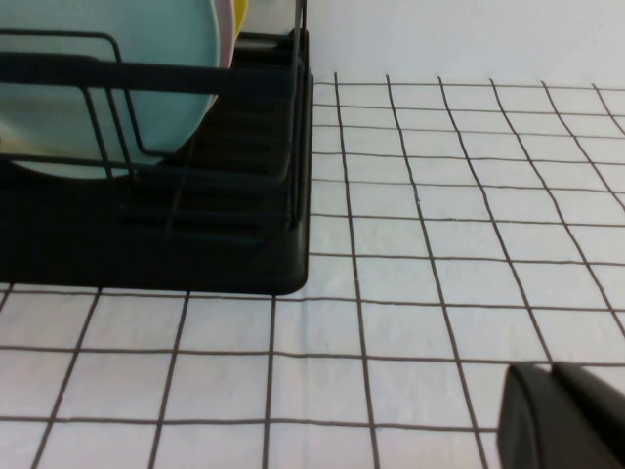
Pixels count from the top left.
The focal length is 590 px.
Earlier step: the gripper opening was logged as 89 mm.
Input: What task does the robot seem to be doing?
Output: It seems to be loading plates into a dish rack or taking them out.
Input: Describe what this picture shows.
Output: A black rack holding pale blue, pink and yellow dishes stands on a white surface with a black grid, with a dark, blurry shape at the lower right corner.
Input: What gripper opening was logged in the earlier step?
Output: 89 mm
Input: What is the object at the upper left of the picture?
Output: It is a black dish rack with light-coloured dishes in it.
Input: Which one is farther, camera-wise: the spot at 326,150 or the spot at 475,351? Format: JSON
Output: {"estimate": "spot at 326,150"}
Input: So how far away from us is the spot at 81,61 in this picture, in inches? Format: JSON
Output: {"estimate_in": 11.2}
